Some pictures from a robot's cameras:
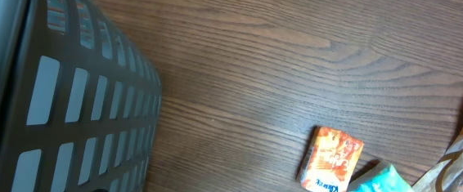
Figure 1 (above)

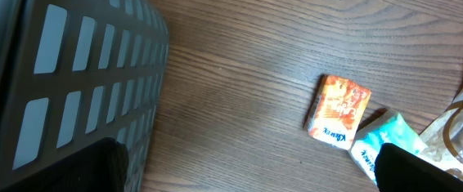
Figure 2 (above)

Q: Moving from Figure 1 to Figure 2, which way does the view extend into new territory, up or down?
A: Down.
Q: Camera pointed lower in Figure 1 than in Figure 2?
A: No.
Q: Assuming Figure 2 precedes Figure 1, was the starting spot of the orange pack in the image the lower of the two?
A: No.
